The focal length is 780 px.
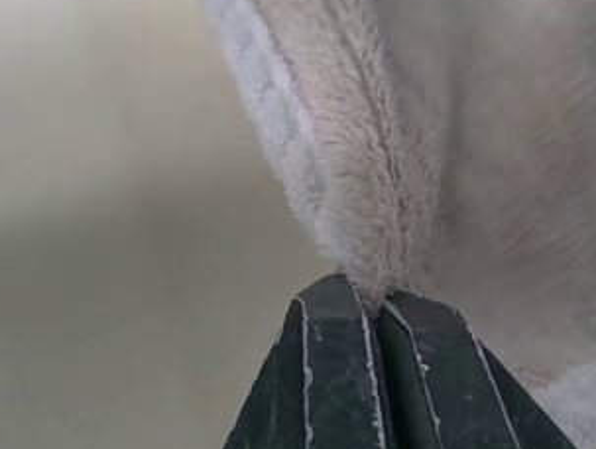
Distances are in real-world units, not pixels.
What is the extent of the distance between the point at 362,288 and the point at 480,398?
2.2 centimetres

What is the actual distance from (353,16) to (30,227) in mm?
82

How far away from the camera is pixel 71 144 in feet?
0.533

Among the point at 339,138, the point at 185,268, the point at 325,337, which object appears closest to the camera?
the point at 325,337

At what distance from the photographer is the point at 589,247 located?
0.113 metres

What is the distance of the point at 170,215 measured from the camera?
0.506ft

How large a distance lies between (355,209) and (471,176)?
0.102 feet

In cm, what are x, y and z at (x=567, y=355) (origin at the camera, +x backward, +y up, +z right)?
(-10.9, -1.8, 3.8)

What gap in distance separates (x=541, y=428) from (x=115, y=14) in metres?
0.136

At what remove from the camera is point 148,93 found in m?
0.164

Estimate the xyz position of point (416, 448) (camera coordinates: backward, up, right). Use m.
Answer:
(-0.066, -0.019, 0.010)

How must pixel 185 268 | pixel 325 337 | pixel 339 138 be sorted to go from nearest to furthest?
pixel 325 337, pixel 339 138, pixel 185 268

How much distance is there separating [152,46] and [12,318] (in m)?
0.063

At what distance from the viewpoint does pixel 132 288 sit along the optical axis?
0.151 meters

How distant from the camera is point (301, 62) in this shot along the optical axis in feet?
0.344

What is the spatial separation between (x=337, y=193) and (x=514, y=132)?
3.9 centimetres

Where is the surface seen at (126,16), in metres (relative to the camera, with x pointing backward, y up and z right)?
(-0.171, 0.045, -0.037)

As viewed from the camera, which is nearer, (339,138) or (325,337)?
(325,337)

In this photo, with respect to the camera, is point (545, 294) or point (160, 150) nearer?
point (545, 294)

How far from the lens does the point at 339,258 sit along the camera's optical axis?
8.9cm

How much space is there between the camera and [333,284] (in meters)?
0.084

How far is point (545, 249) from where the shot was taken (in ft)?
0.371
